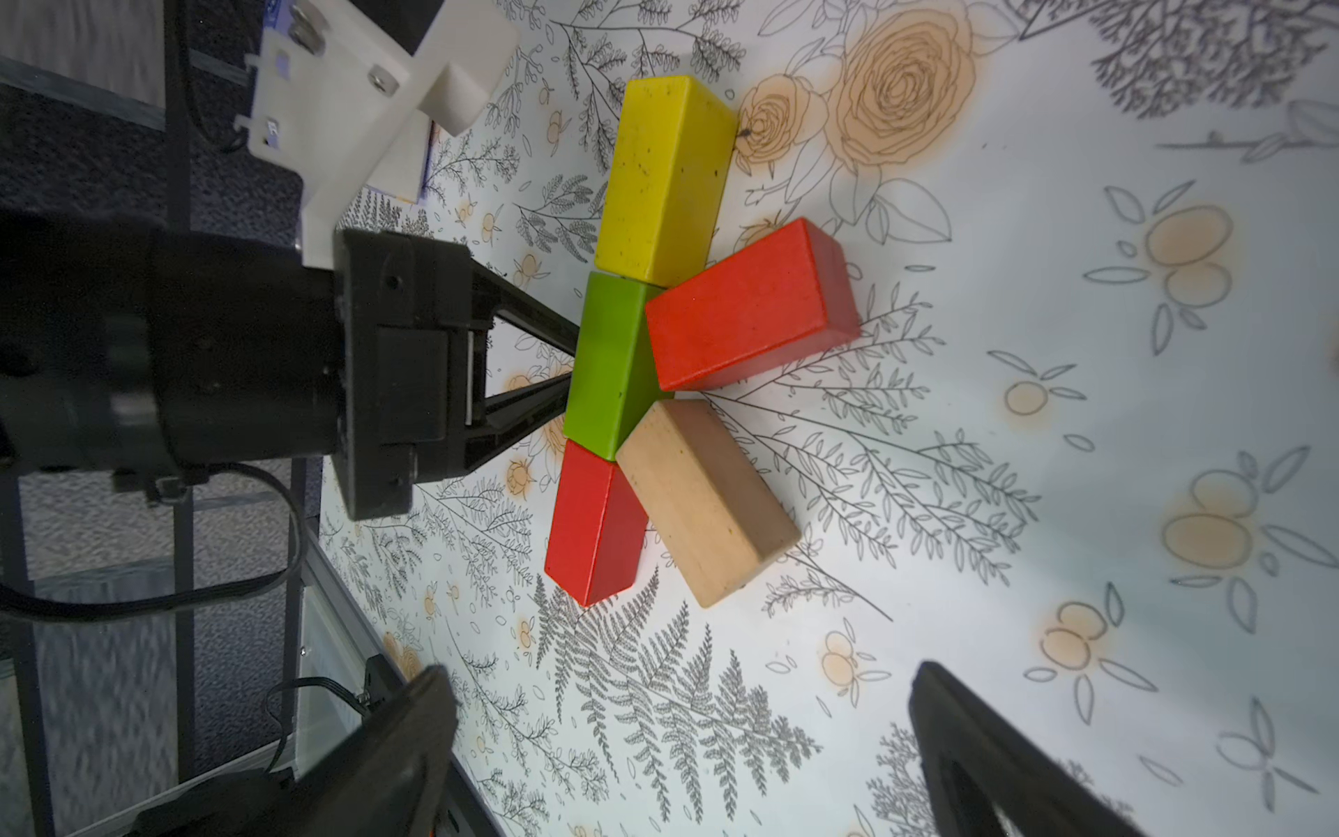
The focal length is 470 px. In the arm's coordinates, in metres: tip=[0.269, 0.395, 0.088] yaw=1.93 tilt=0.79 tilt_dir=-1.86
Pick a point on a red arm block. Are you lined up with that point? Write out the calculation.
Red arm block: at (597, 533)
Where the gripper would land if it went straight down: (825, 582)
Offset right in the picture ~ -0.077 m
Offset up in the picture ~ 0.009 m
Picture right, in the arm's axes = (cos(yaw), sin(yaw)) = (cos(1.93), sin(1.93)) = (-0.352, 0.936)
Picture up, in the arm's axes = (-sin(yaw), cos(yaw)) = (-0.936, -0.352)
Move = offset right * picture right + offset up * picture up = -0.077 * (-0.352, 0.936) + 0.009 * (-0.936, -0.352) = (0.019, -0.075) m
New position = tip + move = (0.269, 0.395) + (0.019, -0.075) = (0.288, 0.320) m
Distance to move = sqrt(0.019**2 + (-0.075)**2) = 0.077 m
Lined up (within 0.02 m)? 0.077 >= 0.02, so no
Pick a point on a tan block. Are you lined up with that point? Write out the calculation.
Tan block: at (727, 530)
Where the gripper would land if it went straight down: (825, 582)
Offset right in the picture ~ -0.019 m
Offset up in the picture ~ 0.019 m
Picture right, in the arm's axes = (cos(yaw), sin(yaw)) = (cos(1.93), sin(1.93)) = (-0.352, 0.936)
Picture up, in the arm's axes = (-sin(yaw), cos(yaw)) = (-0.936, -0.352)
Move = offset right * picture right + offset up * picture up = -0.019 * (-0.352, 0.936) + 0.019 * (-0.936, -0.352) = (-0.011, -0.024) m
New position = tip + move = (0.269, 0.395) + (-0.011, -0.024) = (0.258, 0.371) m
Distance to move = sqrt((-0.011)**2 + (-0.024)**2) = 0.026 m
Lined up (within 0.02 m)? 0.026 >= 0.02, so no
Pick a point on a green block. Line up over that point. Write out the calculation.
Green block: at (616, 388)
Where the gripper would land if it went straight down: (825, 582)
Offset right in the picture ~ -0.065 m
Offset up in the picture ~ 0.060 m
Picture right, in the arm's axes = (cos(yaw), sin(yaw)) = (cos(1.93), sin(1.93)) = (-0.352, 0.936)
Picture up, in the arm's axes = (-sin(yaw), cos(yaw)) = (-0.936, -0.352)
Move = offset right * picture right + offset up * picture up = -0.065 * (-0.352, 0.936) + 0.060 * (-0.936, -0.352) = (-0.033, -0.082) m
New position = tip + move = (0.269, 0.395) + (-0.033, -0.082) = (0.236, 0.313) m
Distance to move = sqrt((-0.033)**2 + (-0.082)**2) = 0.088 m
Lined up to begin with (within 0.02 m)? 0.088 >= 0.02, so no
